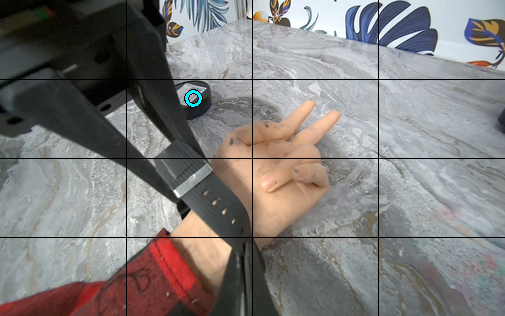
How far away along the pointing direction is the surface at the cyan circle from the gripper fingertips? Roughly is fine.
22 centimetres.
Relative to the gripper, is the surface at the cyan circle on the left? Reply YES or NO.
YES.
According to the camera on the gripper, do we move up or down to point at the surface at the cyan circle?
Up.
